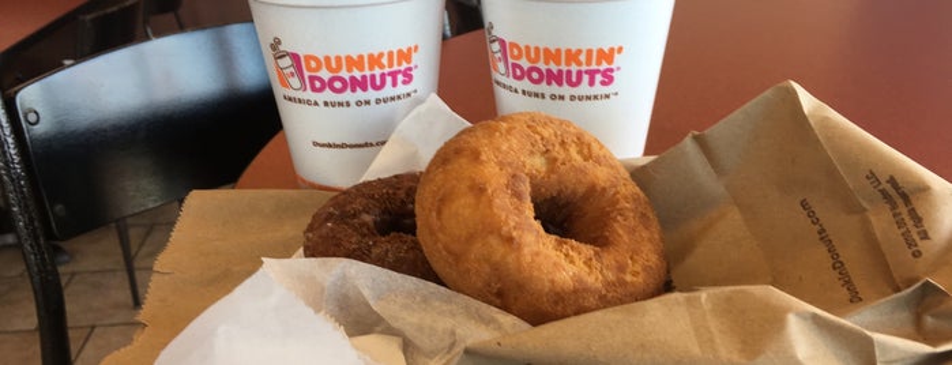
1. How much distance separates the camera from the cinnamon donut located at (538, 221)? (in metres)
0.408 m, roughly.
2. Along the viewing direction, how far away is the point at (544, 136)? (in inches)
Approximately 16.1 in.
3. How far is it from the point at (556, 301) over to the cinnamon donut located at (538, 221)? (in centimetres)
approx 4.0 cm
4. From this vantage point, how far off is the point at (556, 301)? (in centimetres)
37.8 cm, roughly.
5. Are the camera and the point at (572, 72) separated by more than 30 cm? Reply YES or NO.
YES
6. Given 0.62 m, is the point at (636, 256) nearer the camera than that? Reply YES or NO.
YES
